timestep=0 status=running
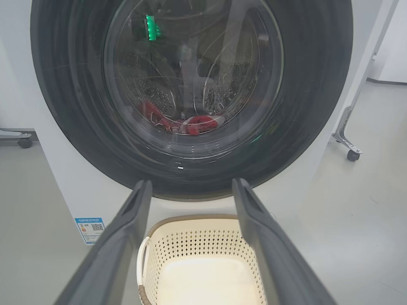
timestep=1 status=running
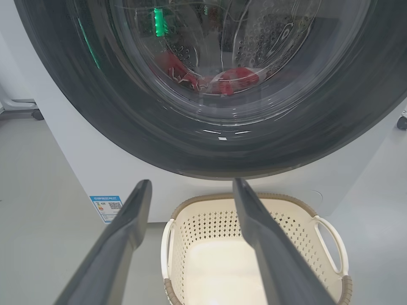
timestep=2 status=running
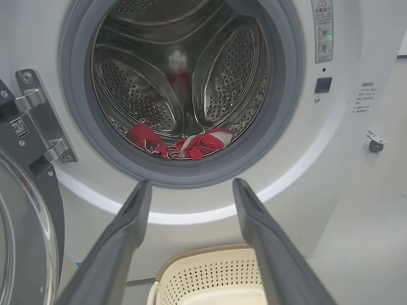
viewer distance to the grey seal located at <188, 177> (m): 0.361
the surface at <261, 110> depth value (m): 0.341
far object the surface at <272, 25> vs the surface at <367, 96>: surface at <367, 96>
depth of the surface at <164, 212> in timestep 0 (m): 0.490
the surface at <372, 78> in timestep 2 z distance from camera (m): 0.287
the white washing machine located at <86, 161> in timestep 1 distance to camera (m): 0.356
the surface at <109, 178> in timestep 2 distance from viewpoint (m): 0.340
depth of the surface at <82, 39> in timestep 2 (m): 0.222
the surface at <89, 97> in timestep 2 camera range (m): 0.269
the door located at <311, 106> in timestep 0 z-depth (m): 0.352
